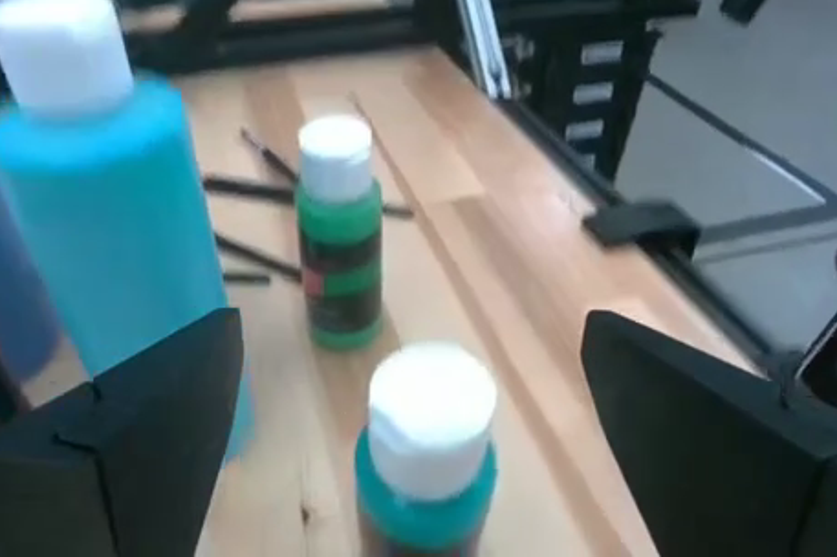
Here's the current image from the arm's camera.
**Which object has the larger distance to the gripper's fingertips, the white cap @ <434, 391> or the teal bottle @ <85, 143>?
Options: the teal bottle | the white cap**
the teal bottle

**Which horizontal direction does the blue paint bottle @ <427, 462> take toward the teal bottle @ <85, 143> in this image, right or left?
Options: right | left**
left

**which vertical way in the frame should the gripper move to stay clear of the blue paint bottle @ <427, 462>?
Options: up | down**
up

